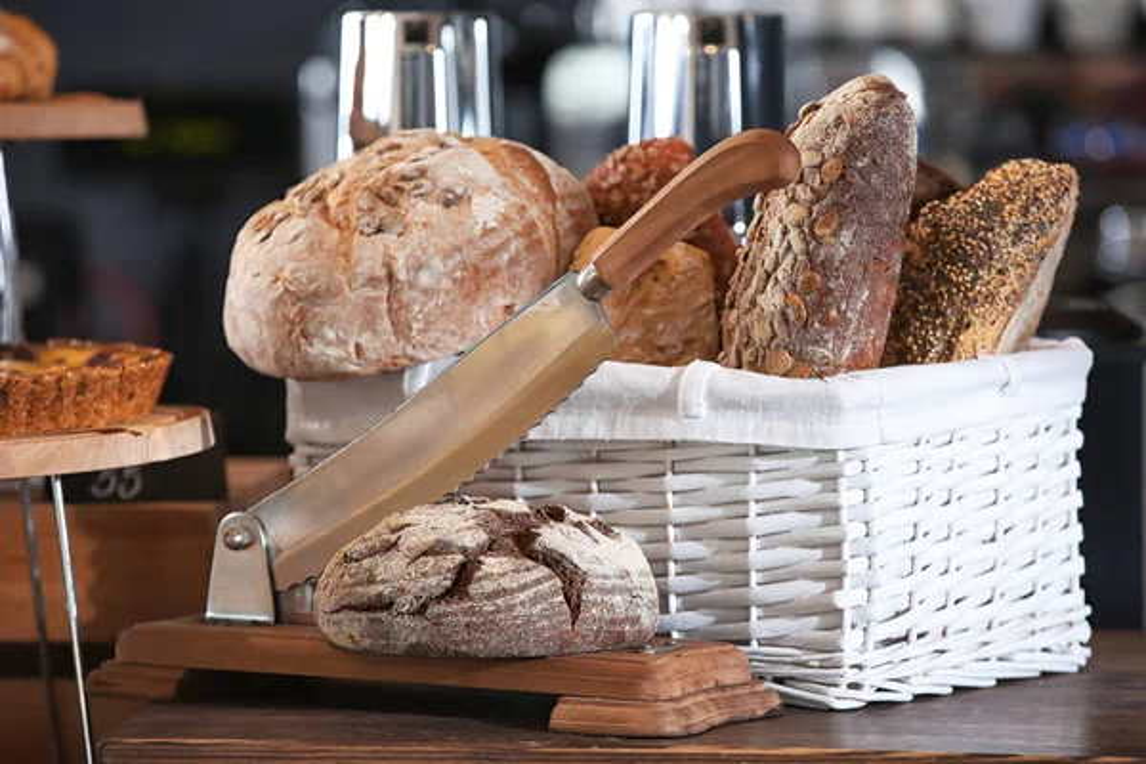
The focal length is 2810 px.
The overall length of the bread slicer knife works out to 0.42m.
The overall length of the round crusty bread loaf at (x=400, y=256) works out to 0.22m.
The overall length of the dark rustic bread loaf at (x=489, y=585) works out to 0.18m.
A string stretched from the small bread roll at (x=661, y=306) to the stainless steel canister at (x=705, y=79) would measure 0.27m.
